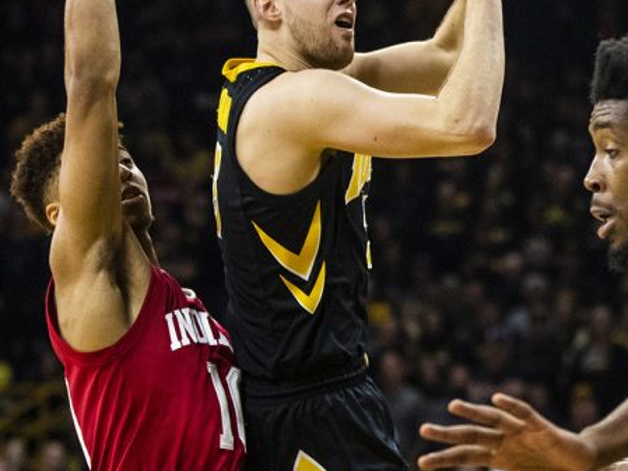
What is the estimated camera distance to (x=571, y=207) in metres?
13.6

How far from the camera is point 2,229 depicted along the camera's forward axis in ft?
46.1

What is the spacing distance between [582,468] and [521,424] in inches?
4.9

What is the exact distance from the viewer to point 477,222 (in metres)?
13.7

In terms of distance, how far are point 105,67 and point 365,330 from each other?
3.30ft

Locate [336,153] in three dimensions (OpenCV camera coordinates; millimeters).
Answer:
(58, -215, 4282)

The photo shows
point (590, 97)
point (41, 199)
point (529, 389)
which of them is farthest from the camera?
point (529, 389)

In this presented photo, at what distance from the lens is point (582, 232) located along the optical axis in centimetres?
1322

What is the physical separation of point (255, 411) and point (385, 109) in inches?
35.4

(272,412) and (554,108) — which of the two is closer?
(272,412)

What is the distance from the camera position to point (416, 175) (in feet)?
46.4

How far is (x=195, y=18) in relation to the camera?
689 inches

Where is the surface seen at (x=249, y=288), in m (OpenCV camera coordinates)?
(-0.17, 0.14, 4.30)

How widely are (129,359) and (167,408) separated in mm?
156

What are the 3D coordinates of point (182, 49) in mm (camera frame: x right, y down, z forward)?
(-1345, -1905, 16874)

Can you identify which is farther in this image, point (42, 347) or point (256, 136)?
point (42, 347)

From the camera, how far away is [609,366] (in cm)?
1137

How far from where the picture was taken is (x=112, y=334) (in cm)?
417

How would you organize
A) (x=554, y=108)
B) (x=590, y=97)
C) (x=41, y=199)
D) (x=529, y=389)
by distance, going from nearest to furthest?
1. (x=590, y=97)
2. (x=41, y=199)
3. (x=529, y=389)
4. (x=554, y=108)

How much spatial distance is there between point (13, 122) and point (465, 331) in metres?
5.67

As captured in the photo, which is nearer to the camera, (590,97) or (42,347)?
(590,97)

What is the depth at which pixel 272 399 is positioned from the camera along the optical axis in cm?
428

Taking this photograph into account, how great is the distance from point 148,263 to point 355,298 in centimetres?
55
